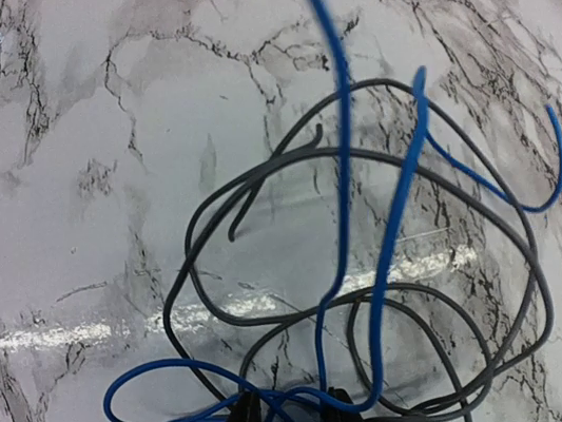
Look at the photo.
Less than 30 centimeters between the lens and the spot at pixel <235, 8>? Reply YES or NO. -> YES
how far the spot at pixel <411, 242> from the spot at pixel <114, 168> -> approx. 101 millimeters
